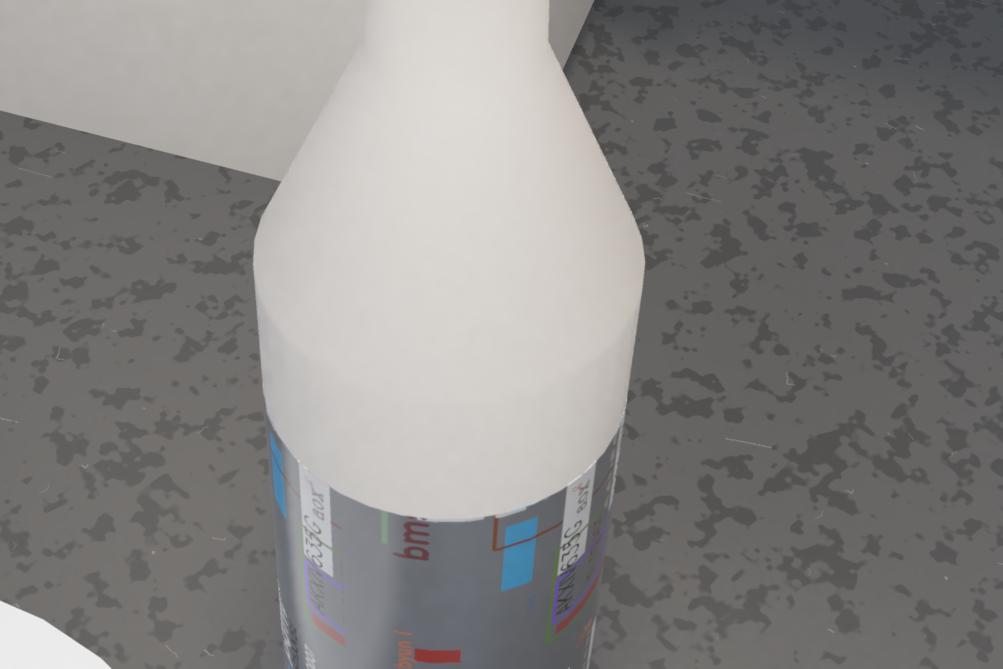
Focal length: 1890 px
Prompt: Assess if the spot at (524, 102) is at a larger distance from the camera than the spot at (173, 487). Answer yes or no.
Response: no

Prompt: Is the separation between the spot at (220, 490) and the camera under 0.8 metres? Answer yes or no.
Response: yes

Prompt: State how much farther from the camera the spot at (248, 146) is than the spot at (352, 533). Use a full sentence.
Response: Taking the spot at (352, 533) as the reference, the spot at (248, 146) is farther away by 0.259 metres.

Prompt: depth of the spot at (420, 278)
Use a full sentence.
Response: In this image, the depth of the spot at (420, 278) is roughly 0.333 metres.

